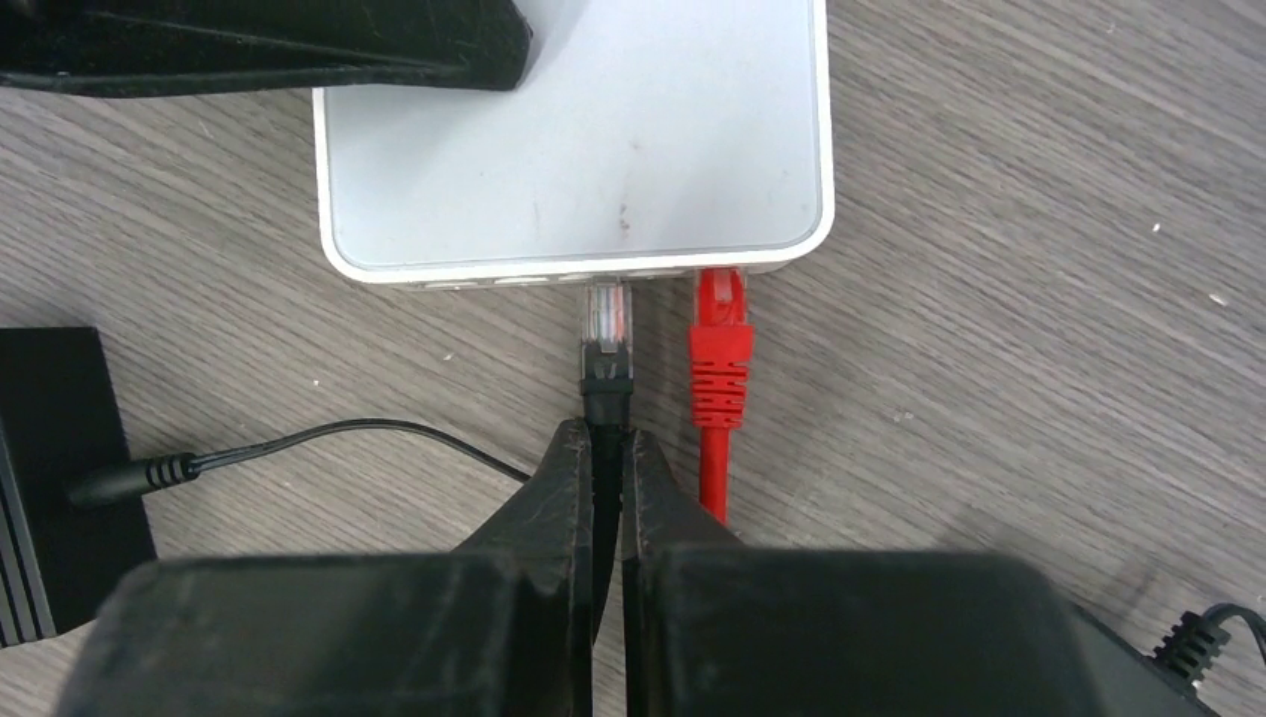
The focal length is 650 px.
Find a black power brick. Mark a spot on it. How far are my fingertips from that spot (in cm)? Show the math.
Where the fingertips would meet: pixel (612, 445), depth ≈ 14.9 cm
Black power brick: pixel (72, 548), depth ≈ 13.7 cm
Ahead = object depth - fingertip depth = 13.7 - 14.9 = -1.2 cm
Right of the fingertips ≈ -11.6 cm
Down from the fingertips ≈ 2.1 cm
Straight-line distance = √(ahead² + right² + down²) = √((-1.2)² + (-11.6)² + 2.1²) = 11.8 cm
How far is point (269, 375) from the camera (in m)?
0.155
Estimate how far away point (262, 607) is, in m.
0.033
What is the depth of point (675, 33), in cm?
12.5
